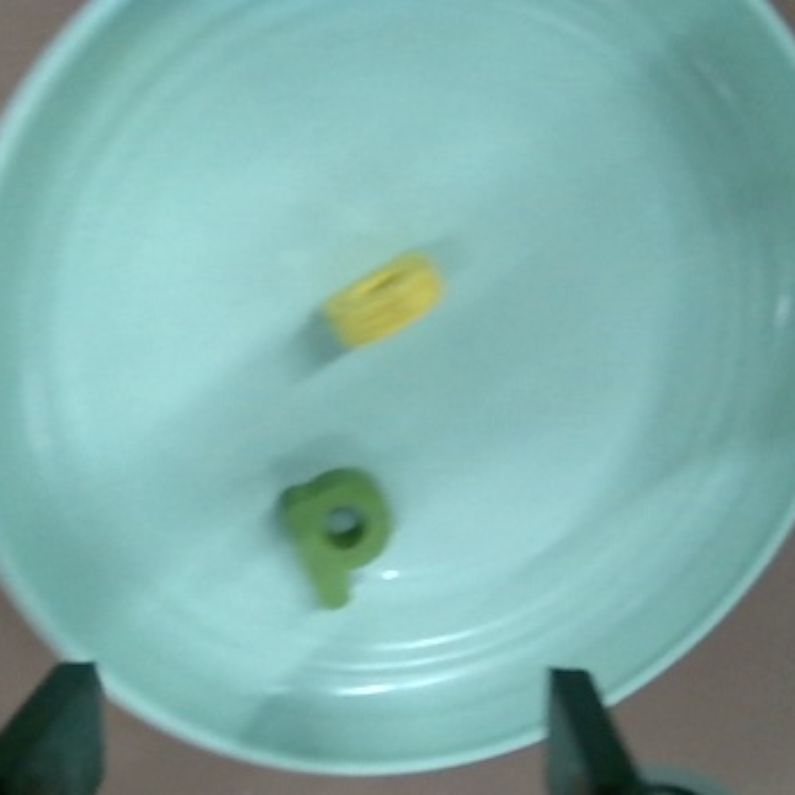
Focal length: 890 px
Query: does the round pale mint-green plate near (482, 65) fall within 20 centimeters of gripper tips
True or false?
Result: true
